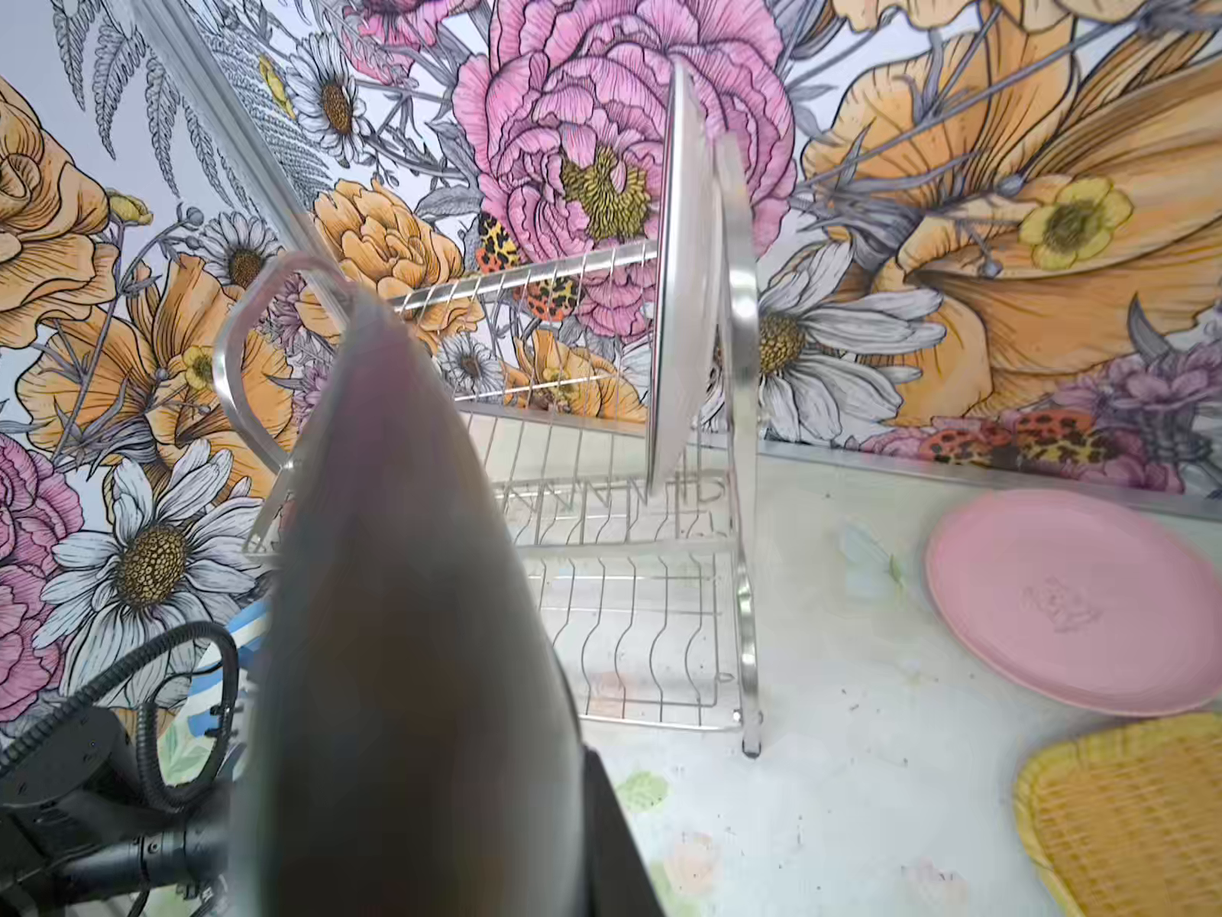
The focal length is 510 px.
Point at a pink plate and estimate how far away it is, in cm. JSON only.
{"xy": [1081, 604], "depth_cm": 44.9}
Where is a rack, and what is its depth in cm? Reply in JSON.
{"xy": [630, 604], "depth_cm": 57.9}
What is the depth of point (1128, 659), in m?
0.417
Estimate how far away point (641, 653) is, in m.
0.542
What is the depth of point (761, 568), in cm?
55.9
